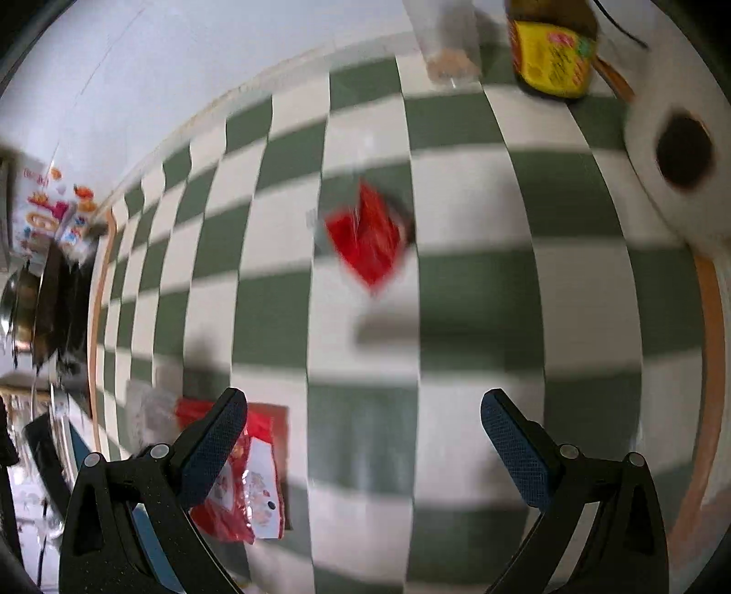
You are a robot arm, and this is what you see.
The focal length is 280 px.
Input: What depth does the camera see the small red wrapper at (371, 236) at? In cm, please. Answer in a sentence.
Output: The small red wrapper at (371, 236) sits 17.2 cm from the camera.
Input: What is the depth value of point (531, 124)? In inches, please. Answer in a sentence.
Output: Relative to the camera, point (531, 124) sits at a depth of 6.0 in.
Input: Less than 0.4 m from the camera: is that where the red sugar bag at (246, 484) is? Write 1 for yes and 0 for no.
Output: 1
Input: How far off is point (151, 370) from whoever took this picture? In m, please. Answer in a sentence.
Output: Looking through the camera, point (151, 370) is about 0.255 m away.
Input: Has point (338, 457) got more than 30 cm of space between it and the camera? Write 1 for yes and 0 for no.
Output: 0
